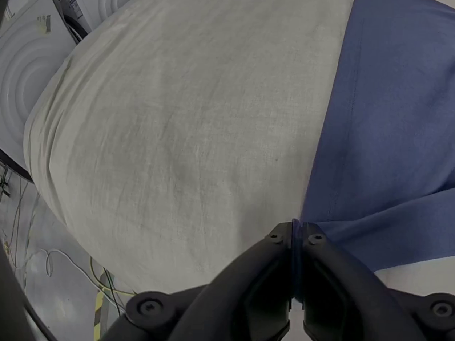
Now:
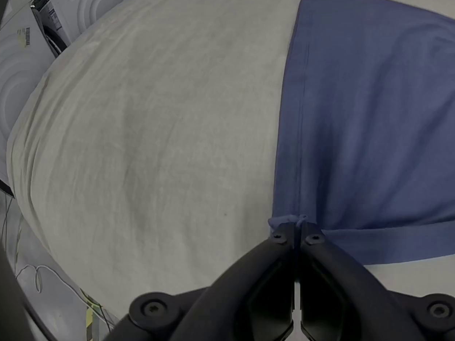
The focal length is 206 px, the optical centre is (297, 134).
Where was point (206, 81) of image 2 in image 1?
[248, 47]
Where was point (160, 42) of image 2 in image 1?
[194, 18]
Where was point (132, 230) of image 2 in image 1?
[168, 183]
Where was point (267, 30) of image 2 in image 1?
[302, 7]
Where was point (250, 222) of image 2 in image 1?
[302, 167]
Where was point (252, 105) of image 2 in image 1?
[296, 66]
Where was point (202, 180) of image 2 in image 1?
[251, 129]
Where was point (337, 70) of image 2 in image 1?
[373, 40]
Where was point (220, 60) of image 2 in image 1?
[259, 30]
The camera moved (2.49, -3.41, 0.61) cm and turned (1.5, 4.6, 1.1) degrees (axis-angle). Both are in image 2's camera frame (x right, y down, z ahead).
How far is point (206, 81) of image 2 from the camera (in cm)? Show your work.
In image 1: (248, 47)
Lens distortion: too large to triangulate
Estimated depth: about 20.8 cm
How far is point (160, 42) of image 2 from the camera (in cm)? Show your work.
In image 1: (194, 18)
Lens distortion: too large to triangulate
Estimated depth: about 26.9 cm
